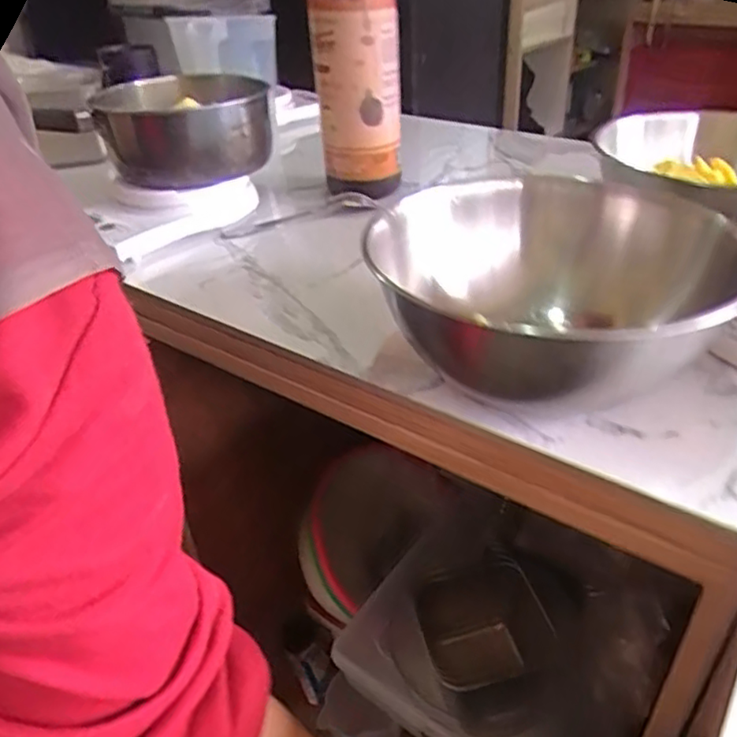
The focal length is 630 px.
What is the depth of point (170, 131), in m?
0.584
